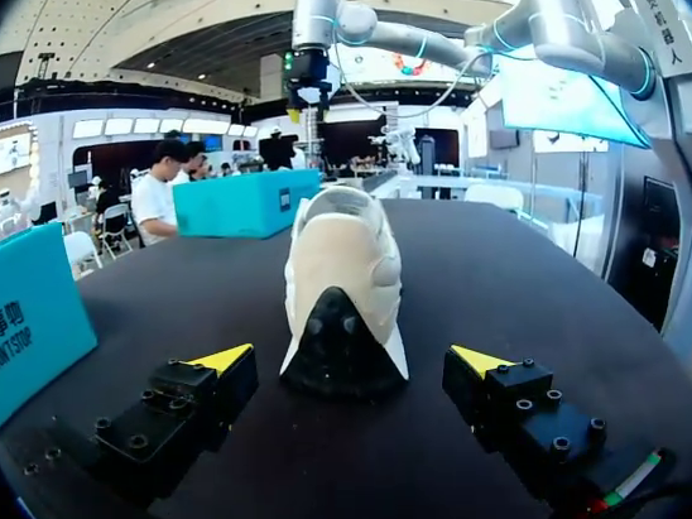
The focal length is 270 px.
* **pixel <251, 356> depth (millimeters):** 110
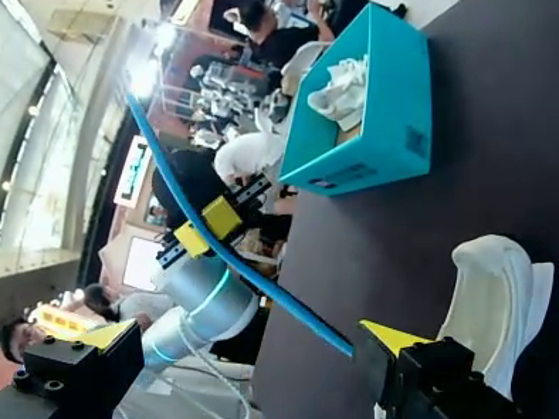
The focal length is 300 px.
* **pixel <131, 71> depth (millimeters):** 5758
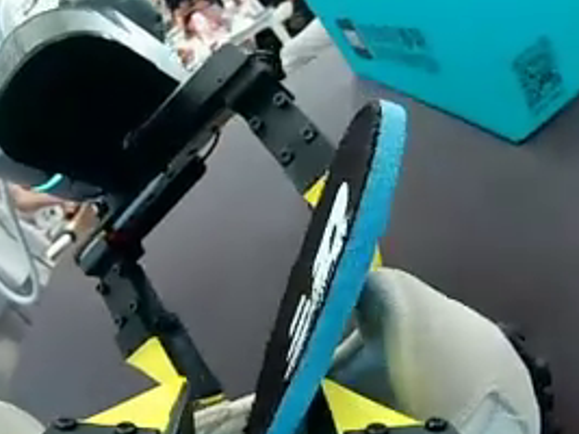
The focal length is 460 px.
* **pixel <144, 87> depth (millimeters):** 183
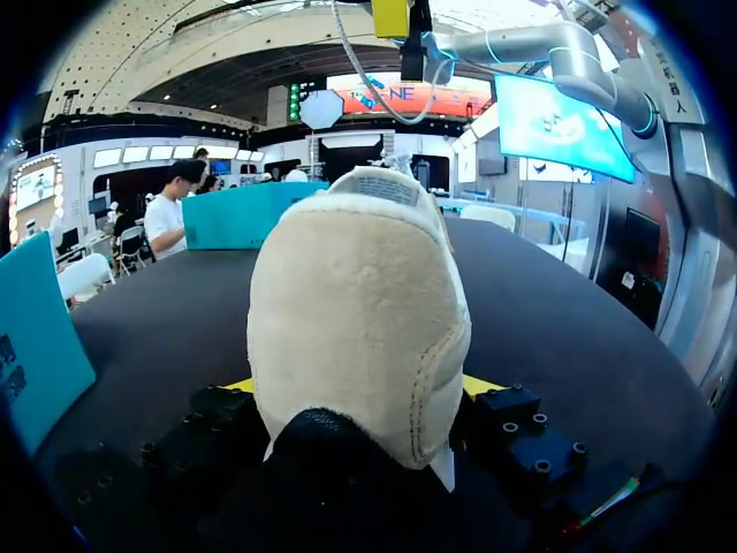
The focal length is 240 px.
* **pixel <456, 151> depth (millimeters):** 6078
